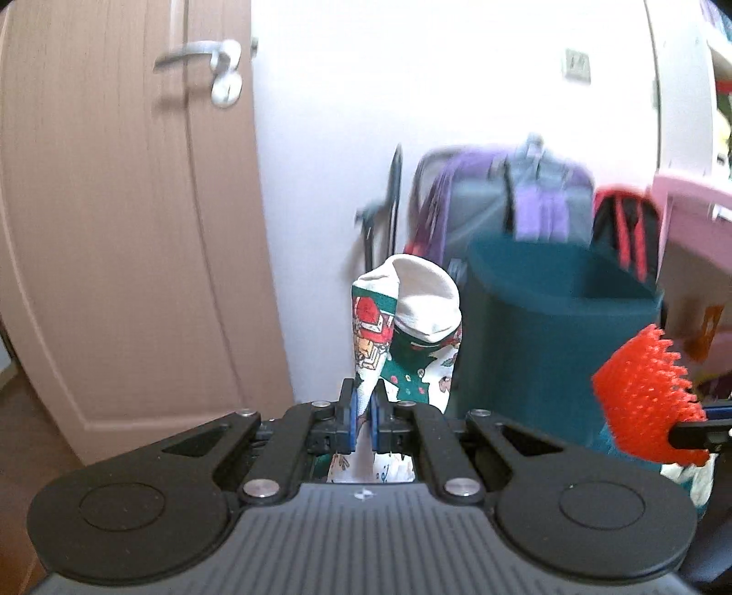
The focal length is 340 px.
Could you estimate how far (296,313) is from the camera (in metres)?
0.796

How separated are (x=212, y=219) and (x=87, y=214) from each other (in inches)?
10.83

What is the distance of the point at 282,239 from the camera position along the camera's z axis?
71.3 cm

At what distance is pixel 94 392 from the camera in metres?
0.660

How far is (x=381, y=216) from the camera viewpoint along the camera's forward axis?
673 millimetres

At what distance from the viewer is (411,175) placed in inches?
25.54

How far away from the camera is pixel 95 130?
0.428m

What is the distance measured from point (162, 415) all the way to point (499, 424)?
889 millimetres

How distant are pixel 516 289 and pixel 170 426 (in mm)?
854

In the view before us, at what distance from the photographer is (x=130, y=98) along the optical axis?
1.395ft

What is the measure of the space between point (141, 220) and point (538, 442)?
0.682m

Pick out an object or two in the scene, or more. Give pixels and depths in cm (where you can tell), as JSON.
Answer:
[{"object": "Christmas-print cloth bag", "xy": [403, 339]}, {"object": "dark teal bin", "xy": [549, 330], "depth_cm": 27.6}, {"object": "door", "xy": [128, 220], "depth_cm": 52.7}, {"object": "white wall", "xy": [412, 92], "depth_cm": 57.4}]

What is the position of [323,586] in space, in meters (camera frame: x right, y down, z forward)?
(-0.006, 0.040, 0.036)

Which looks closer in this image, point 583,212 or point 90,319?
point 583,212

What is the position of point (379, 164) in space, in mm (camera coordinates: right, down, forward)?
(30, -280, 644)

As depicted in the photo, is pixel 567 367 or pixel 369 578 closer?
pixel 369 578

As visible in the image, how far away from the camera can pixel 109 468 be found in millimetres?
54

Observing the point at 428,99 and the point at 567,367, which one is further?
the point at 428,99
